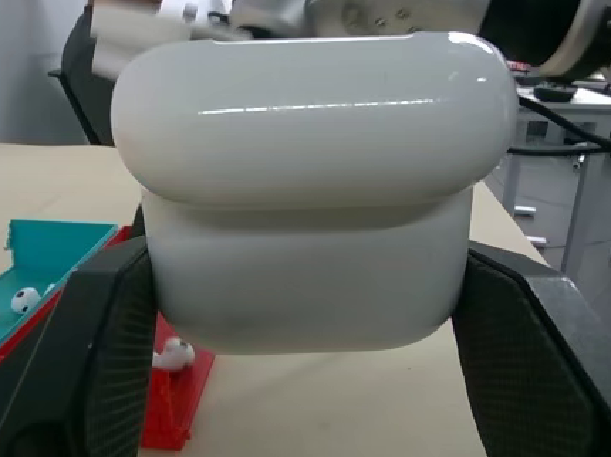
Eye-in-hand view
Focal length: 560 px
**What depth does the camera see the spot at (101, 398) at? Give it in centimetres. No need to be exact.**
6 centimetres from the camera.

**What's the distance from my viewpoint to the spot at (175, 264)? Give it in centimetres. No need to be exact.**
Somewhere near 8 centimetres.

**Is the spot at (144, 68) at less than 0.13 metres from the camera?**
yes

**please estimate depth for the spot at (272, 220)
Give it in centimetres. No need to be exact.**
About 8 centimetres from the camera.

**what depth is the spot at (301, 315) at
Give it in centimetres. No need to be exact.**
9 centimetres, roughly.

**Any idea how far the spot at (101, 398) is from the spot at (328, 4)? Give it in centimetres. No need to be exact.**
It's about 23 centimetres.

